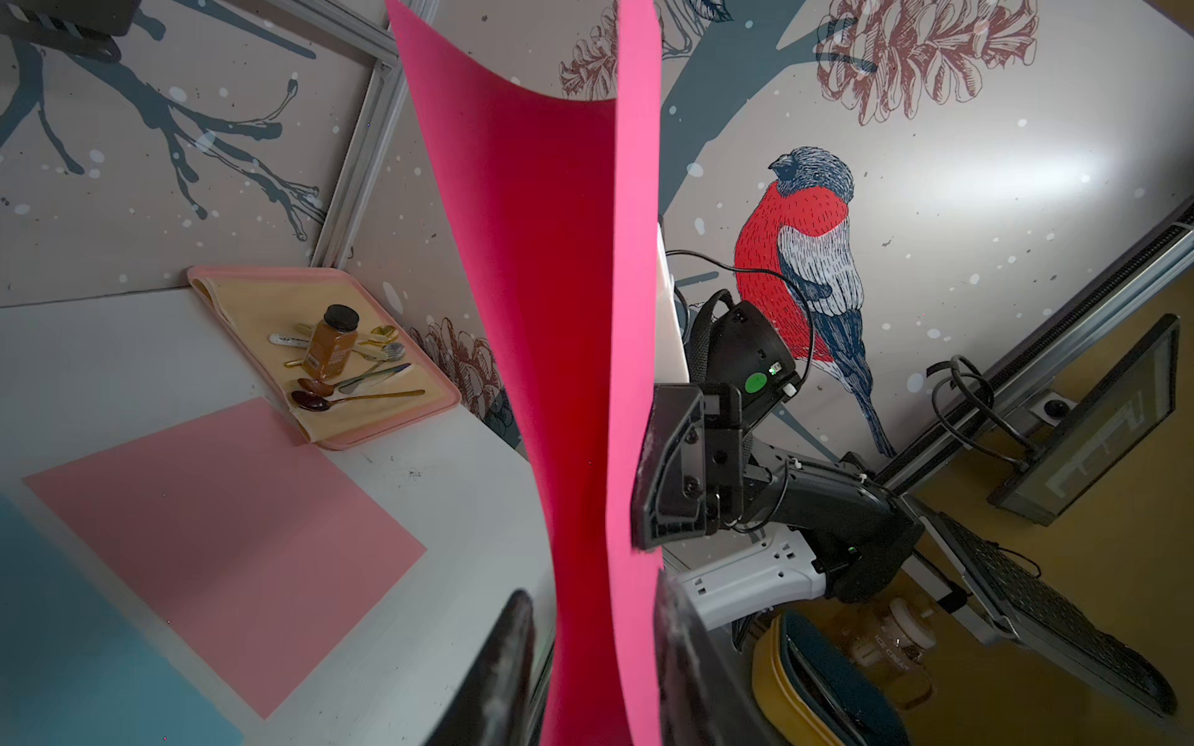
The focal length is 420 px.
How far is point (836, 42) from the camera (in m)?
0.544
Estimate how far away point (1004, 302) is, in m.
0.566
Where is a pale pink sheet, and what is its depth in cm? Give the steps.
Position in the image: (213, 536)
Edges: (142, 437), (345, 635)
Size in pixels = √((345 − 142)² + (635 − 437)²) = 284 px
Actual size ≈ 29.5 cm
Distance from the camera = focal length × actual size ÷ size in pixels = 420 × 29.5 ÷ 284 = 43.6 cm
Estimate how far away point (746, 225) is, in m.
0.630
